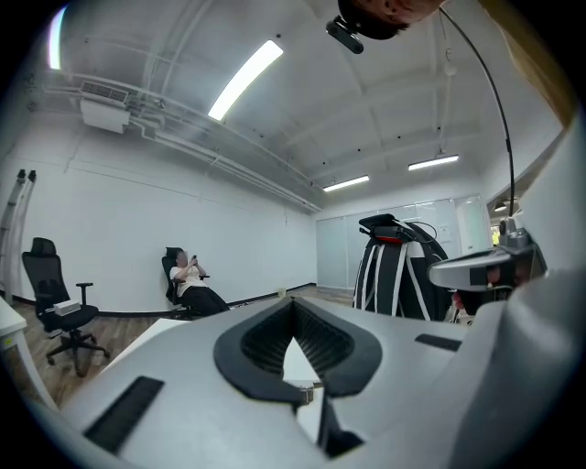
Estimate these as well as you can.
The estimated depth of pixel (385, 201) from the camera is 12.2 ft.
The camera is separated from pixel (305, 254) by 15.7 ft.
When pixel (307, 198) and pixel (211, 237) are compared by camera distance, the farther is pixel (307, 198).
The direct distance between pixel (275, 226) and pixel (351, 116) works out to 10.7 ft.
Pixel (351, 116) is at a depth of 7.6 ft.
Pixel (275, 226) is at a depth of 12.6 ft.
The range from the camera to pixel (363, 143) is 9.7 ft.
